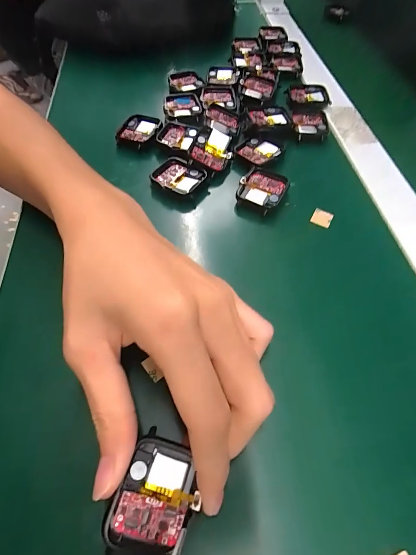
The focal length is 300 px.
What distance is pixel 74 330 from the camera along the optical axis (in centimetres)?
14.6

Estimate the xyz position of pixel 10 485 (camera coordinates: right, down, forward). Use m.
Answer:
(-0.106, 0.111, 0.161)

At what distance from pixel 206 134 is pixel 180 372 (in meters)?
0.235

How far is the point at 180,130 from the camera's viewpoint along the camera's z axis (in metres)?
0.297

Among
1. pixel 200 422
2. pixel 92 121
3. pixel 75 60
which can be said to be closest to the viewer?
pixel 200 422

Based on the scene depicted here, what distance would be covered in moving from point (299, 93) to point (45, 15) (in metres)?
0.346

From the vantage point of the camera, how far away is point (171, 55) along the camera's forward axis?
1.321 feet

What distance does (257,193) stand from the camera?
0.255 meters

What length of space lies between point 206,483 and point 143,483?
29 mm

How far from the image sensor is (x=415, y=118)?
2.507 ft

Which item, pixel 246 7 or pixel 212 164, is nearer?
pixel 212 164

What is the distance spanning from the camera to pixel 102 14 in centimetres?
37.7

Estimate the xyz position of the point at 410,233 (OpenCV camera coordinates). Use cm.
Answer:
(18.1, -3.9, 27.0)

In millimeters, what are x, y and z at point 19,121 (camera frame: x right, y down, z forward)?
(-150, -124, 239)

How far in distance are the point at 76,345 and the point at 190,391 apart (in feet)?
0.200

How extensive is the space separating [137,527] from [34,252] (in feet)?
0.614

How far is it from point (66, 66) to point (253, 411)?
578 mm

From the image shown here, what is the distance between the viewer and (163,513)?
134 mm

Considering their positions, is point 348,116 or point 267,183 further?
point 348,116

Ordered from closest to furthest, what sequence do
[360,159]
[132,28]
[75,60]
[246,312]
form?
[246,312] → [360,159] → [132,28] → [75,60]

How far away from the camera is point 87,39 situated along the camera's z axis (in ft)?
1.311

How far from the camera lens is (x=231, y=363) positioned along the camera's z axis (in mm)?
136

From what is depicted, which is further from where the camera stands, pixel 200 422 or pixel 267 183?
pixel 267 183
